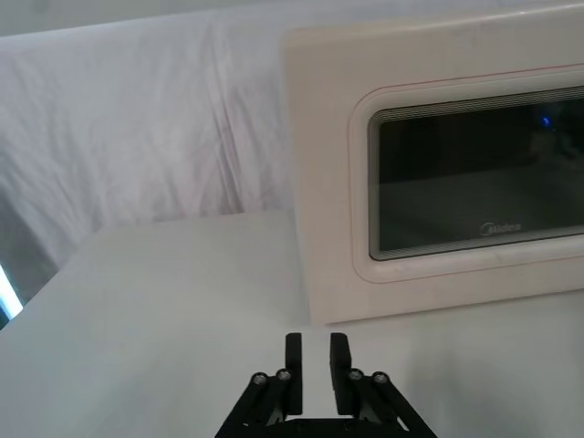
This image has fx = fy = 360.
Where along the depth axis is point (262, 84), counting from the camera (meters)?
0.572 meters

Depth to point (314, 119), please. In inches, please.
9.5 inches

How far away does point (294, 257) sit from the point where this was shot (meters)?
0.464 meters

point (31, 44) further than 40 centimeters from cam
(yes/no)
yes

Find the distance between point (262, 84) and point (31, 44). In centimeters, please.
35.4 centimeters

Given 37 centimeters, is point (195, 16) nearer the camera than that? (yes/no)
no

